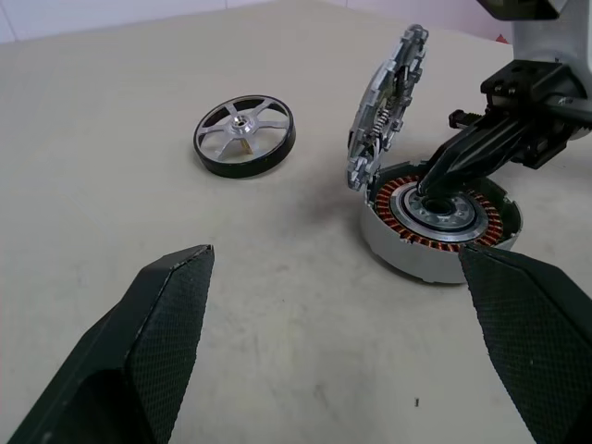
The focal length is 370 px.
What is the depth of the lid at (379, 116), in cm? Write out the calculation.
Real span ≈ 7.7 cm
Edge pixels: (353, 188), (414, 24)
Apparent span = √((414 − 353)² + (188 − 24)²) = 175 px
Distance from the camera = focal length × real span ÷ apparent span = 370 × 7.7 ÷ 175 = 16.3 cm
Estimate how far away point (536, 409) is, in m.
0.07
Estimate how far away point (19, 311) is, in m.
0.18
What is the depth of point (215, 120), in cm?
28.9
